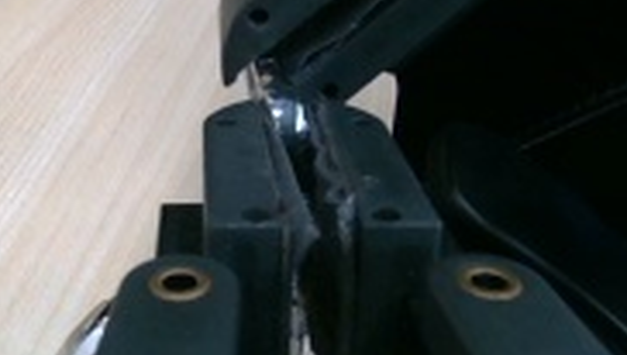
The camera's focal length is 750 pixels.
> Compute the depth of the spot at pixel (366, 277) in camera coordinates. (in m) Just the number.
0.080
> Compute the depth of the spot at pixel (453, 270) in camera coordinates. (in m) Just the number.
0.077
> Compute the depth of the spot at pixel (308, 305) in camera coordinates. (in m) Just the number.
0.087
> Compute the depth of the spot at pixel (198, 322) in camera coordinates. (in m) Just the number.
0.066
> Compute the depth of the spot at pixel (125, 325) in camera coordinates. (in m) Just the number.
0.065
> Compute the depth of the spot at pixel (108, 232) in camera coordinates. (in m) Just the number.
0.241
